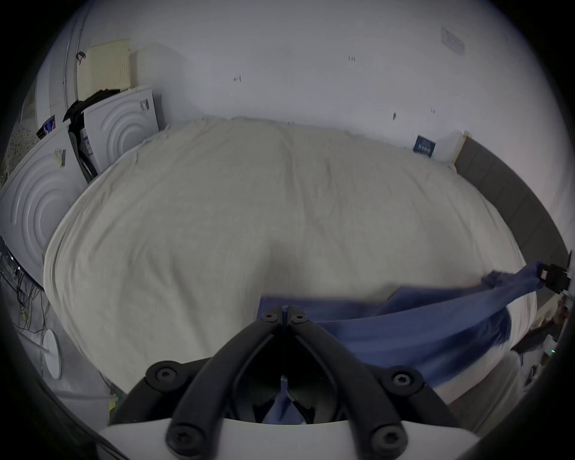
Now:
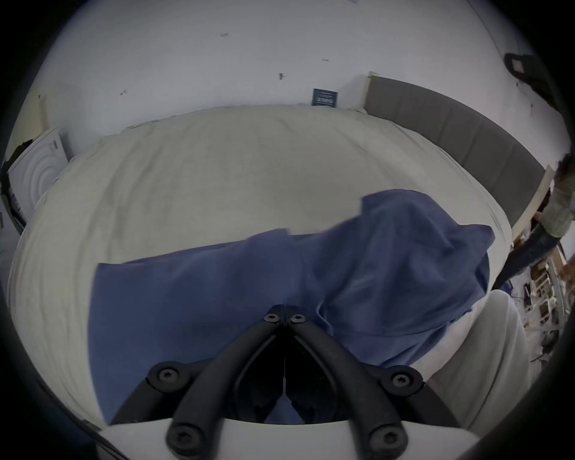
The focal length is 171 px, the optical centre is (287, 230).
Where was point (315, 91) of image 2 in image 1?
[419, 138]
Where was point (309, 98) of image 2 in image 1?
[412, 144]
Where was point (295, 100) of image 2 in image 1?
[401, 142]
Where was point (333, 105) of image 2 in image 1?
[430, 155]
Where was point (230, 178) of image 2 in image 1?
[416, 245]
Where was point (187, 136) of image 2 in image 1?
[351, 172]
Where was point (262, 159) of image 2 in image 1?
[425, 230]
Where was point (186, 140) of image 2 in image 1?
[356, 179]
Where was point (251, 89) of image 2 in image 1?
[367, 121]
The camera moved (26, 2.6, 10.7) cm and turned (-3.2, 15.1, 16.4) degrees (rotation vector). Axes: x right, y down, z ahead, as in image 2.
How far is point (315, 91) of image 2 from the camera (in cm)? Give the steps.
In image 1: (419, 138)
Lens distortion: too large to triangulate
Depth by eye ≈ 85.0 cm
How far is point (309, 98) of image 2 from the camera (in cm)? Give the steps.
In image 1: (412, 144)
Lens distortion: too large to triangulate
Depth by eye ≈ 88.5 cm
